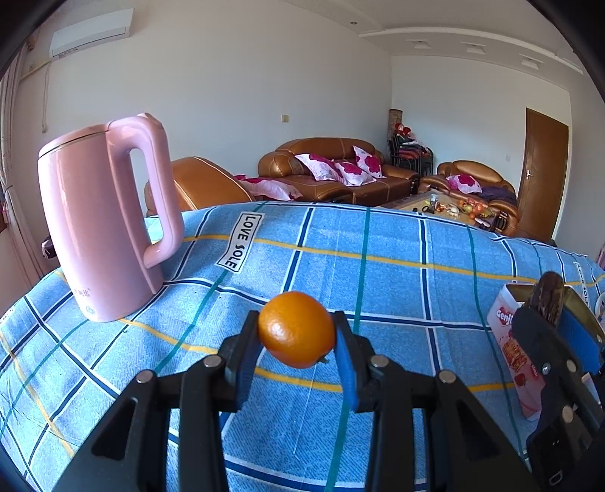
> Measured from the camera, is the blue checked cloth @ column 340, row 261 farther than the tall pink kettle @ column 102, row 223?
yes
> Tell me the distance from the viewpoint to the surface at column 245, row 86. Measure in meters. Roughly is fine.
1.83 meters
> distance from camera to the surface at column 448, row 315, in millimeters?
208 millimeters
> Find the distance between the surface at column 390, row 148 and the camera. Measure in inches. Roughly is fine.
133 inches
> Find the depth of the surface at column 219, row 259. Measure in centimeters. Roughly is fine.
28 centimeters
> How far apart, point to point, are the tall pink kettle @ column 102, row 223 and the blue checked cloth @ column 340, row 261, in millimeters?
267 millimeters
